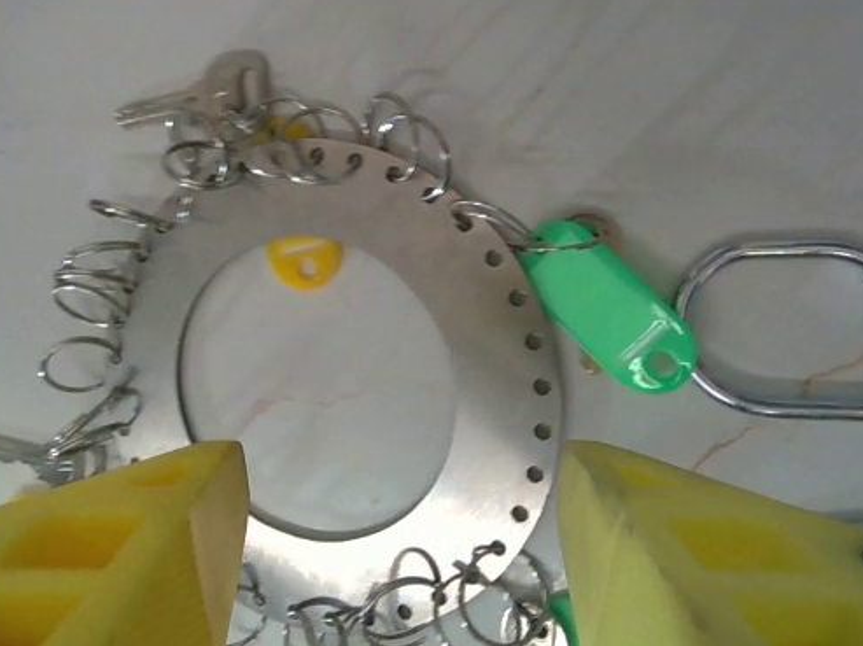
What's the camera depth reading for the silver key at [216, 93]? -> Around 20.1 cm.
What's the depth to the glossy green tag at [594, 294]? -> Close to 16.3 cm.
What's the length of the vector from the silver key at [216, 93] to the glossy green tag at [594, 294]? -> I get 12.0 cm.
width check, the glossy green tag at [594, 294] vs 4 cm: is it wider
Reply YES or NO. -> NO
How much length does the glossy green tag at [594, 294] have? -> Best guess, 4.2 cm.
